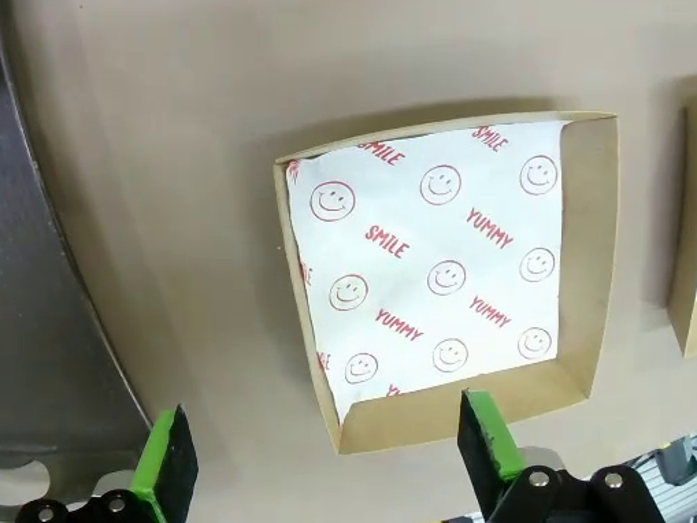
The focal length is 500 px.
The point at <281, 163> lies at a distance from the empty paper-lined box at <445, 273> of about 0.097 meters.
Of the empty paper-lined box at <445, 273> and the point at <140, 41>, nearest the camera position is the point at <140, 41>.
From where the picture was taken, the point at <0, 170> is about 0.177 meters away.
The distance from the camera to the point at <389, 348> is 0.242 meters.
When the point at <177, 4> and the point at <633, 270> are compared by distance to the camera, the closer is the point at <177, 4>.
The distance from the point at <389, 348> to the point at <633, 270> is 0.141 meters.
